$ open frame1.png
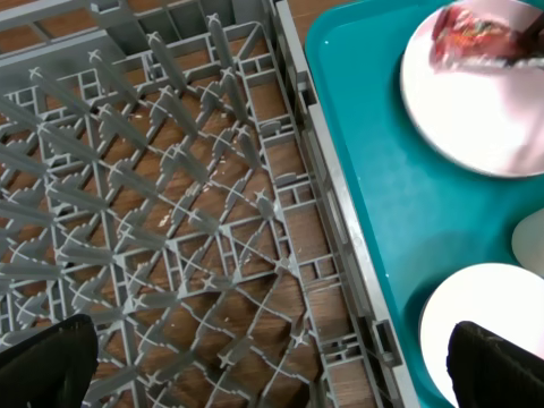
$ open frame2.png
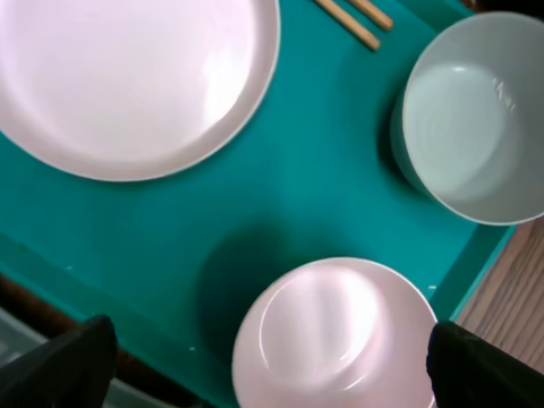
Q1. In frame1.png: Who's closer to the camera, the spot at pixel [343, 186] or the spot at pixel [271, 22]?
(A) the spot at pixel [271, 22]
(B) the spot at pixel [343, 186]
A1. B

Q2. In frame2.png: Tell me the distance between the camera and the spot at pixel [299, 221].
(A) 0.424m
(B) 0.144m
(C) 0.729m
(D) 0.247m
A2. D

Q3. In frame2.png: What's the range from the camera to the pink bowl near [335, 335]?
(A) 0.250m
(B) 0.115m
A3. A

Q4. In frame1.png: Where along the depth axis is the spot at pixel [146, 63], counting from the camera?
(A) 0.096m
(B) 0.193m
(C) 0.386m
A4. C

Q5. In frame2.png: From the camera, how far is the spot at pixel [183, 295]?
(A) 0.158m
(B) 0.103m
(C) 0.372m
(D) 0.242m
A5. D

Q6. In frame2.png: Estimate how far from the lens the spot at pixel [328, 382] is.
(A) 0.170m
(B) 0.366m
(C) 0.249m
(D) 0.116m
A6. C

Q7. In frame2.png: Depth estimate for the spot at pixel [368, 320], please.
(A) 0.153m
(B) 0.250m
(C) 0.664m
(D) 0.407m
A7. B

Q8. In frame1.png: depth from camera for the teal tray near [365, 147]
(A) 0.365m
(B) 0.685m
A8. A

